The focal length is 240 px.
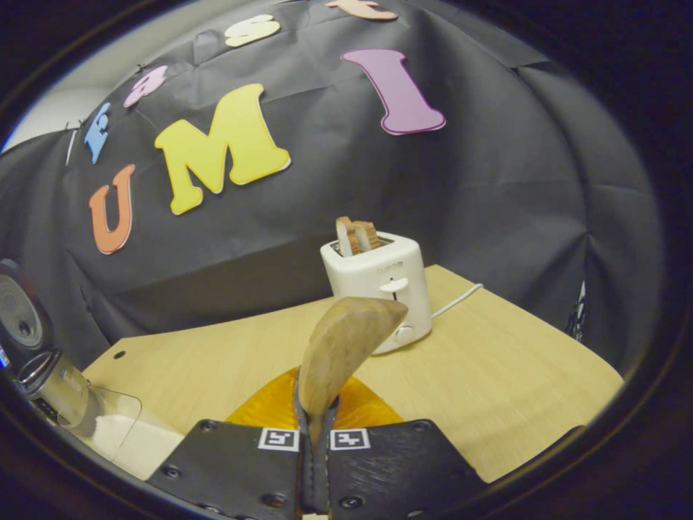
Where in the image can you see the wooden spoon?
(340,346)

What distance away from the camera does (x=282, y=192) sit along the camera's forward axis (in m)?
0.48

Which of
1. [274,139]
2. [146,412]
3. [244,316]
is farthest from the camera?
[244,316]

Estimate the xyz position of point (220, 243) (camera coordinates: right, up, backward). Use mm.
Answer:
(-302, 52, -519)

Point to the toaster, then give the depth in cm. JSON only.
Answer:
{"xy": [382, 277], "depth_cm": 29.4}

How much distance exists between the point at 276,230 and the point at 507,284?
2.015 ft

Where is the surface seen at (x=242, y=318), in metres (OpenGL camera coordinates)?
(-0.268, -0.172, -0.561)

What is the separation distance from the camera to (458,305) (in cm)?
40.2

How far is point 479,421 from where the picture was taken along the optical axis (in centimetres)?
16.1

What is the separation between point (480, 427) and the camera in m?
0.15

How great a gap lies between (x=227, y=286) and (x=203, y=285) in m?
0.07

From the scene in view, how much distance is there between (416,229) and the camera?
0.53 meters

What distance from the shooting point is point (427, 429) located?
0.06 m

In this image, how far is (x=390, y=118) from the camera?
16.51 inches

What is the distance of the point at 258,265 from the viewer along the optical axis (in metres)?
0.54

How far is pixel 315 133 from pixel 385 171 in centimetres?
17.3

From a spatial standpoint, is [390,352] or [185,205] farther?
[185,205]

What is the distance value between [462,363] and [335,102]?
0.59 meters

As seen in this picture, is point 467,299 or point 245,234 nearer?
point 467,299
